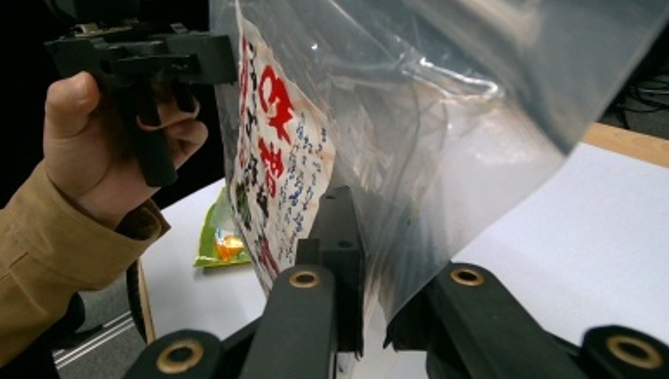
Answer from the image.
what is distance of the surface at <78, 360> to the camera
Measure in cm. roughly 127.6 cm
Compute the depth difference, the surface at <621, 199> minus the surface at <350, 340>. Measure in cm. roughly 28.3 cm
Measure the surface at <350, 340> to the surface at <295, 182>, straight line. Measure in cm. roughly 6.1 cm
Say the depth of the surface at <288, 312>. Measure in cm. roughly 6.1 cm
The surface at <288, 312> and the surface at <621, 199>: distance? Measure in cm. roughly 41.2 cm
